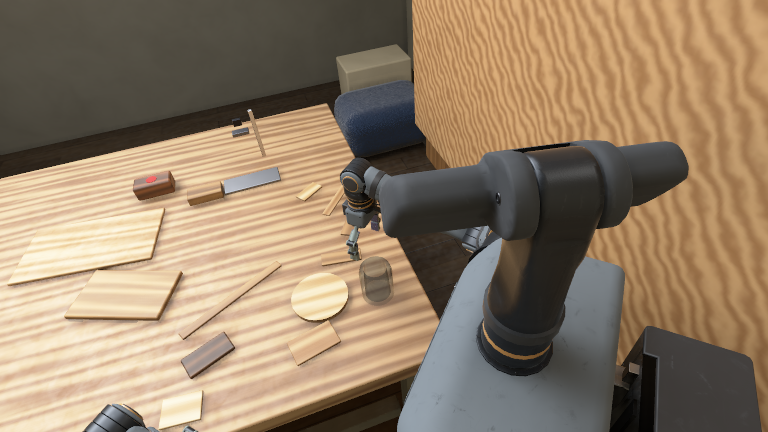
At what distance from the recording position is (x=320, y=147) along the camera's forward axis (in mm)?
1851

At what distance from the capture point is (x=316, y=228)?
1487 mm

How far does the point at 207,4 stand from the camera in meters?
3.179

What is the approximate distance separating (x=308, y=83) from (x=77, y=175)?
2.338 m

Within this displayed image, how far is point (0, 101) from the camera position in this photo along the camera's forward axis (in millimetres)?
3140

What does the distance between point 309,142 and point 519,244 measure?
1.689 metres

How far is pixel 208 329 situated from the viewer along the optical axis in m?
1.219

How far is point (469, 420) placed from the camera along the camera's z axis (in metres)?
0.348

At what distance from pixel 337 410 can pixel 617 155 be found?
5.703ft

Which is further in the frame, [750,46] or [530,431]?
[750,46]

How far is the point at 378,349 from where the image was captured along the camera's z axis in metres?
1.136

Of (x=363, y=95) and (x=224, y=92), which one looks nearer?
(x=363, y=95)

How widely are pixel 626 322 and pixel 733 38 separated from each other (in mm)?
599

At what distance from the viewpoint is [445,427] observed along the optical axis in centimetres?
34.5

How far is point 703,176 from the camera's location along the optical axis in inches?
26.13

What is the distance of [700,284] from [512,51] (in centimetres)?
66.0

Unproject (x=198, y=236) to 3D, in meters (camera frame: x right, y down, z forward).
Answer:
(-0.657, 0.073, 1.501)

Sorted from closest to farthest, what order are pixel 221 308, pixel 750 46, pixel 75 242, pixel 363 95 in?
1. pixel 750 46
2. pixel 221 308
3. pixel 75 242
4. pixel 363 95

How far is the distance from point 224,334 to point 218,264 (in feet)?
0.944

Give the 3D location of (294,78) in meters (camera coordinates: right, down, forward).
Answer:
(-0.794, -1.220, 3.760)

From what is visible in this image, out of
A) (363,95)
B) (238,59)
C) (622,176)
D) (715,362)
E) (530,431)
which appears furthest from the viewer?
(238,59)

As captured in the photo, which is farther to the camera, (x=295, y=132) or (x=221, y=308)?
(x=295, y=132)

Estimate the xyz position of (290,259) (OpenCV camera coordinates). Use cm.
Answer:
(-30.7, 14.3, 139.1)
